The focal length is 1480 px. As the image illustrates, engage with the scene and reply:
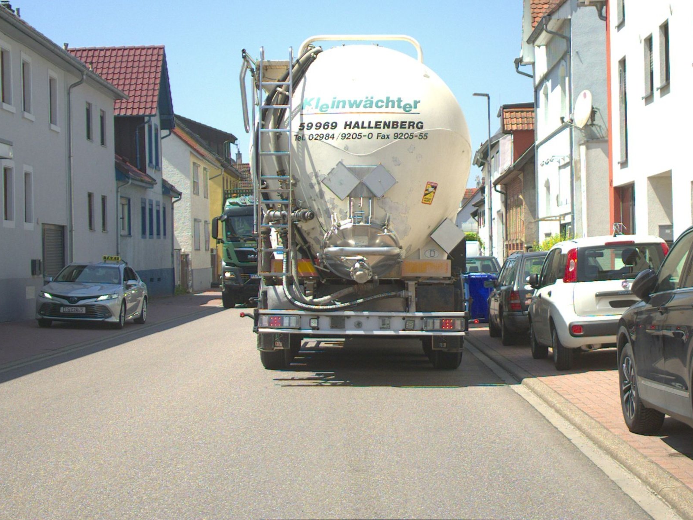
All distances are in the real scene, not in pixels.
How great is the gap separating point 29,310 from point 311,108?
67.4 ft

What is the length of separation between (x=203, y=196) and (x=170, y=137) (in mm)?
11978

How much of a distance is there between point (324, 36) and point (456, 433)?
5.99 metres

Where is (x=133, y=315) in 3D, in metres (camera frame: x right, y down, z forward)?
(-4.62, 1.19, 32.28)

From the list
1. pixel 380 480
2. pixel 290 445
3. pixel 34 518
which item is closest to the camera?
pixel 34 518

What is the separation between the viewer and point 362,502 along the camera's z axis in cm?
868

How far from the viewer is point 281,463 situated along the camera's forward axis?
10.2 metres

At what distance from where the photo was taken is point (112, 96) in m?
46.5

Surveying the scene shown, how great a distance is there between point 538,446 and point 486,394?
13.3 feet

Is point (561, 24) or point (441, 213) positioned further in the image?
point (561, 24)

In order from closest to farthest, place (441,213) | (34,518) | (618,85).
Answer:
(34,518), (441,213), (618,85)

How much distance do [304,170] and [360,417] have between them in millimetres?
3624

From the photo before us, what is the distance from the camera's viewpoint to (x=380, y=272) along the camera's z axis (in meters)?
15.8

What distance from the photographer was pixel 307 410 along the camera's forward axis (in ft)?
45.4

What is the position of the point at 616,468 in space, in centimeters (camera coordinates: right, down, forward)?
(185, 141, 1012)

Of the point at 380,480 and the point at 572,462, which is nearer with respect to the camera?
the point at 380,480

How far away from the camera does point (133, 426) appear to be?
506 inches

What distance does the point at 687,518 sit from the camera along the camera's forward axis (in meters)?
8.14

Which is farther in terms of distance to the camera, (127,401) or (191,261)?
(191,261)

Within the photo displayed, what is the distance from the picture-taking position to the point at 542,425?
12.6 m

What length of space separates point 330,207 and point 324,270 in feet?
2.72

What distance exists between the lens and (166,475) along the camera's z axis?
9757 mm

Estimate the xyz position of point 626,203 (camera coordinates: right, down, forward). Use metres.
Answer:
(6.14, -1.22, 32.44)
